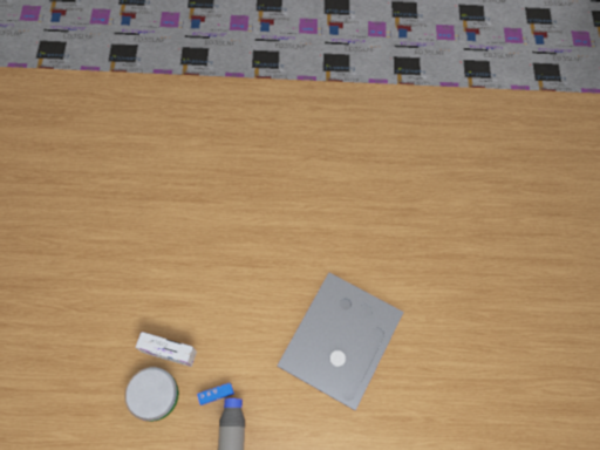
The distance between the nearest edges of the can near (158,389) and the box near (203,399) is 1.3 inches.
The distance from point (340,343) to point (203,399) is 9.9 inches.
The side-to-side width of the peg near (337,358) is 1.0 inches.
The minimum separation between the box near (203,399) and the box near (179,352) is 1.9 inches.
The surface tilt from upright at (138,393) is 90°.
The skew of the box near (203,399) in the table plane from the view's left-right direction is 19°.
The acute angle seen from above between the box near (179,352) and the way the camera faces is 79°.
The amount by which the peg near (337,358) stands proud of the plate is 0.3 inches.
